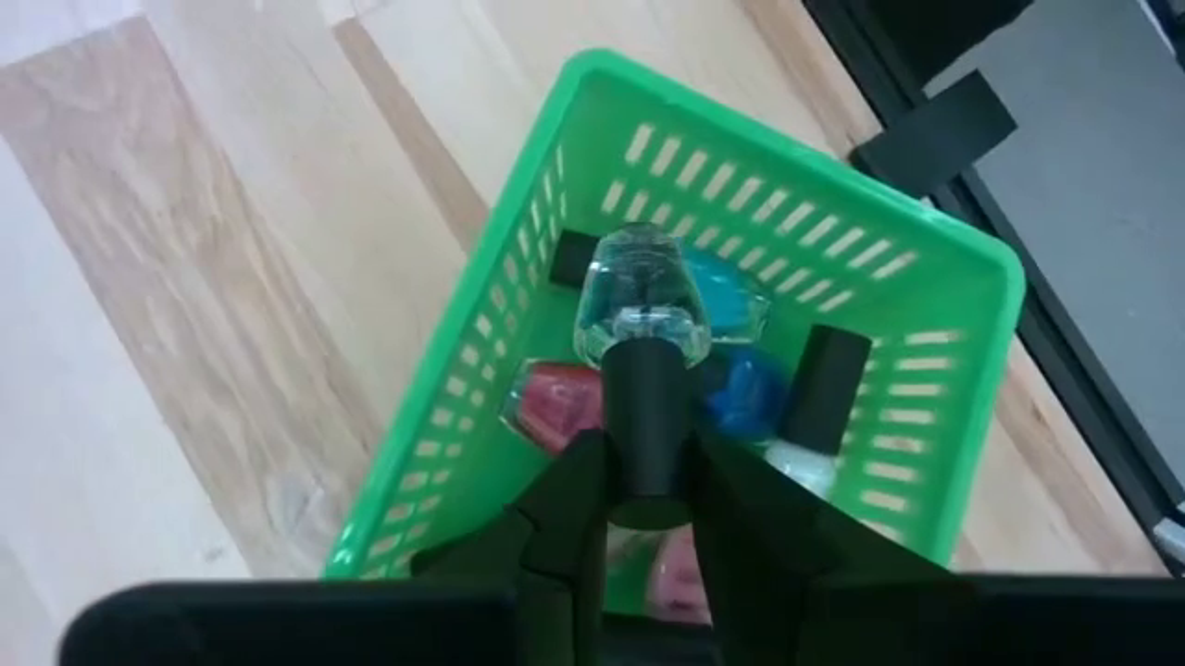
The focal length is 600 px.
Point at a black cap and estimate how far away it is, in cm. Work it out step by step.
Position in the image: (826, 378)
Edge pixels: (806, 448), (842, 331)
Size in pixels = √((842 - 806)² + (448 - 331)²) = 122 px
Physical size ≈ 3.1 cm
Distance = focal length × physical size / size in pixels = 600 × 3.1 / 122 = 15.2 cm
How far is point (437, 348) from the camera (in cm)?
11.4
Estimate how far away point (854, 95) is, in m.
0.204
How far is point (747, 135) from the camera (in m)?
0.129
